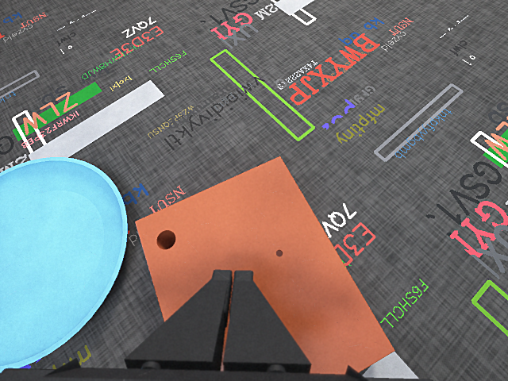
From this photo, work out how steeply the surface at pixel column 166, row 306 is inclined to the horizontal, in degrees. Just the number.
0
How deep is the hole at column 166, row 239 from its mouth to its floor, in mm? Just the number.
24
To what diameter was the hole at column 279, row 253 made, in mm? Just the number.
4
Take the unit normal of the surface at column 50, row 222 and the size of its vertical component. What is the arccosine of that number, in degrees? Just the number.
0
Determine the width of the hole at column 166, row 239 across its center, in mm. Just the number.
13
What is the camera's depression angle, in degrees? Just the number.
70
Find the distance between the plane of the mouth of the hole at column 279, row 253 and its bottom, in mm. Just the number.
3
